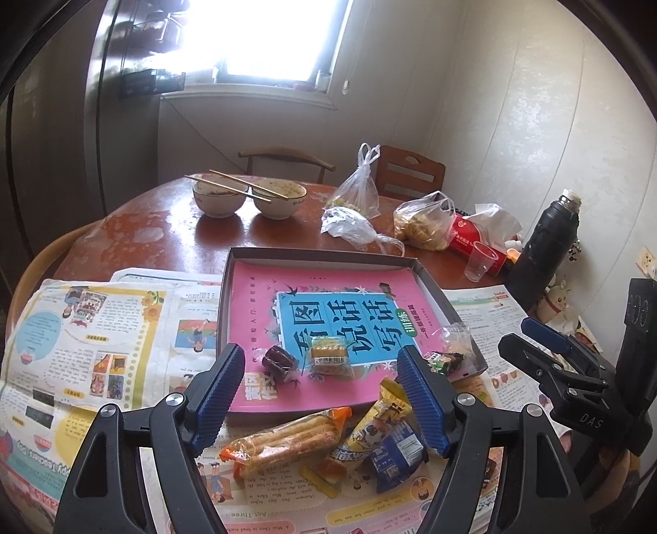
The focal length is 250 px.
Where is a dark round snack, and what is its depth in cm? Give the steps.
Location: (279, 358)
Opposite edges: (267, 350), (290, 372)
Apparent size = √((290 − 267)² + (372 − 350)²) = 32 px
Physical size ≈ 2.9 cm
Distance = focal length × physical size ÷ apparent size = 250 × 2.9 ÷ 32 = 22.7 cm
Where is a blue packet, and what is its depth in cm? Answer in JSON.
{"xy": [400, 456], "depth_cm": 17.7}
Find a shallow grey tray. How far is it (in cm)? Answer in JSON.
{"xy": [428, 282], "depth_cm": 38.2}
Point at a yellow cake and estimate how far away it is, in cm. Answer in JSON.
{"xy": [329, 354], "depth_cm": 23.7}
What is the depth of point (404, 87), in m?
1.04
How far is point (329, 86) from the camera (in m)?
1.00
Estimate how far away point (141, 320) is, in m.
0.24
